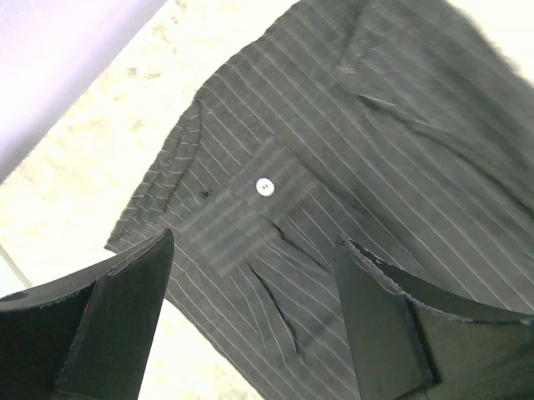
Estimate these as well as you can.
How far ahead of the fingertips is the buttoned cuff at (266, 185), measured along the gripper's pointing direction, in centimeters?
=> 8.7 centimeters in the pointing direction.
